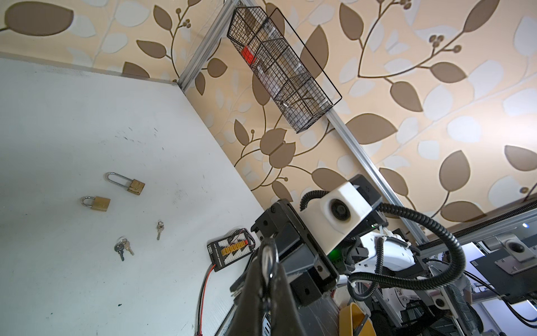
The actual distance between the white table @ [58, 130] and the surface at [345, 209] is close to 22 in.
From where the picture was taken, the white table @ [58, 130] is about 15 in away.
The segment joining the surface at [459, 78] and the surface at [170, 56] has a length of 36 in.
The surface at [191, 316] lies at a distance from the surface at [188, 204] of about 10 in.
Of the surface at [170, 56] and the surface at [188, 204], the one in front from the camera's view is the surface at [188, 204].
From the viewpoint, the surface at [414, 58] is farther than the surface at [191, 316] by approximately 6 in.
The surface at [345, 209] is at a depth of 7 in.
